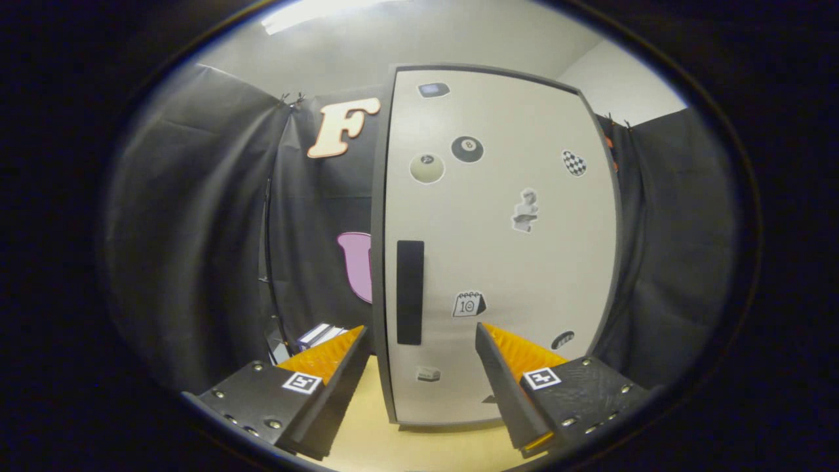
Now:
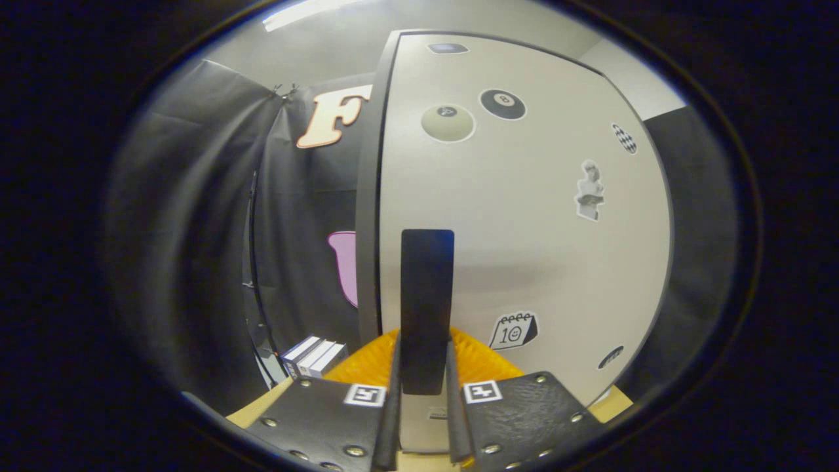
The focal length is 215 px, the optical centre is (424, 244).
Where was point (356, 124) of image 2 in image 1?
[360, 138]
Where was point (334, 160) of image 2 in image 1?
[342, 169]
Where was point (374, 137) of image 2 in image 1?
[380, 178]
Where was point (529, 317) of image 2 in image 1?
[478, 295]
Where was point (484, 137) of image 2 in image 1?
[451, 178]
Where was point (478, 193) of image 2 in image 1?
[444, 217]
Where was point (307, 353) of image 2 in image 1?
[315, 340]
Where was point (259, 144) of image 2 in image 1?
[272, 152]
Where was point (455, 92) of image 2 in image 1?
[435, 139]
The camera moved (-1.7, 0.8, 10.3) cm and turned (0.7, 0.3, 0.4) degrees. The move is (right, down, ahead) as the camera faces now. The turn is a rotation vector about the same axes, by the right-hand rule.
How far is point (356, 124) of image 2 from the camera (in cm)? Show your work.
Match in image 1: (360, 138)
Lens distortion: too large to triangulate
Estimated depth ≈ 57.9 cm
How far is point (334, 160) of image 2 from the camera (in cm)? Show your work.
Match in image 1: (342, 169)
Lens distortion: too large to triangulate
Estimated depth ≈ 59.2 cm
